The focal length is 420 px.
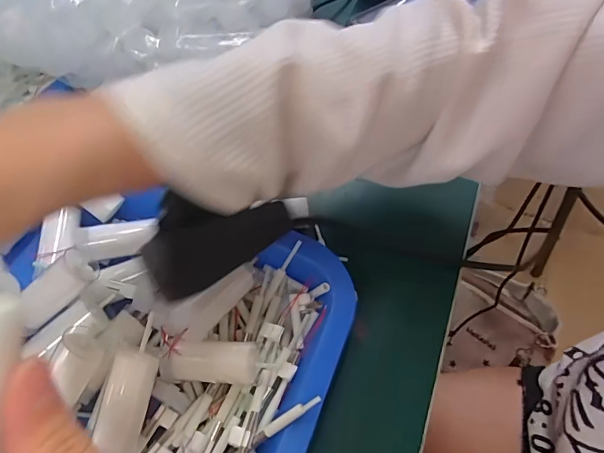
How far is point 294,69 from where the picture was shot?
0.161m

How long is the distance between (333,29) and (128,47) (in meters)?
0.146

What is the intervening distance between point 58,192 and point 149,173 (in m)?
0.031

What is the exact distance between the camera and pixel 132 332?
22.0 centimetres

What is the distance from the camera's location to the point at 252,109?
6.13 inches

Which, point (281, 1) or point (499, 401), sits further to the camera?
point (499, 401)

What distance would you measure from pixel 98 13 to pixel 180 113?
0.177 meters

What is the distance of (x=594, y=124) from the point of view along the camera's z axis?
187 mm

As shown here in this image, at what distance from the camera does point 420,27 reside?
198 millimetres

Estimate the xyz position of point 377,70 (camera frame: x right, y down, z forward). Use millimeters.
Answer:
(32, -66, 181)

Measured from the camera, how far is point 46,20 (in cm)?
26.7

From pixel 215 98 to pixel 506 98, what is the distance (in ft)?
0.406

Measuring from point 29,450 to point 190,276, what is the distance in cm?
8.4

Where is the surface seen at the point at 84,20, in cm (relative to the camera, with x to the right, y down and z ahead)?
(-14.2, -13.4, 26.6)

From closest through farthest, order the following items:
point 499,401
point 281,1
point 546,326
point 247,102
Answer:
point 247,102
point 281,1
point 499,401
point 546,326

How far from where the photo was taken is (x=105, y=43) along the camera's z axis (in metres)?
0.268

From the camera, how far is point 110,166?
5.68 inches

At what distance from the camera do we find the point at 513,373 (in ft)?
1.507

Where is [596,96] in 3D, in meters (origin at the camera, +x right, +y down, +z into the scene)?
(0.120, -0.053, 0.181)

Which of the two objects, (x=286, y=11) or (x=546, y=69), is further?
(x=286, y=11)

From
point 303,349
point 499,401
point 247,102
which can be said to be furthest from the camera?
point 499,401

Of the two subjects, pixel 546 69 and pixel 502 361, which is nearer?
pixel 546 69
